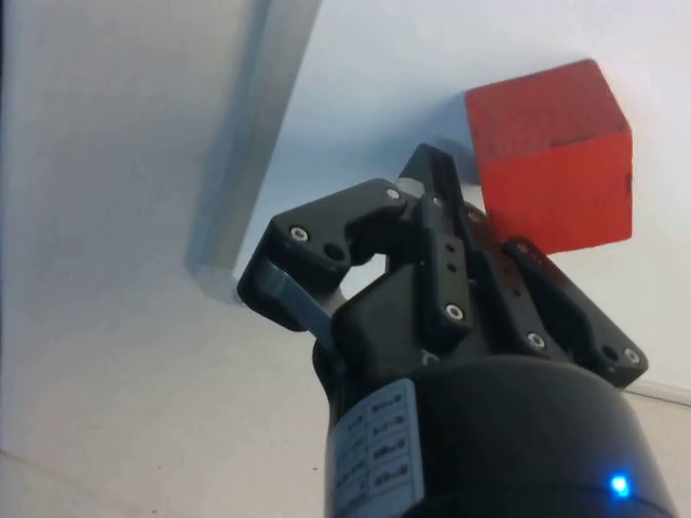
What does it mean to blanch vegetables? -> Boil briefly, then chill quickly
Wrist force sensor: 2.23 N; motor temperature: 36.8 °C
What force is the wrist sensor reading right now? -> The wrist force sensor reads 2.23 N.
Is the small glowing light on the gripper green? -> No, the light is blue.
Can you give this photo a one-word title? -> Reaching
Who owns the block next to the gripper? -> Can't tell from the photo
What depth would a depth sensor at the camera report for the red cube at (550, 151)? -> approx. 0.218 metres
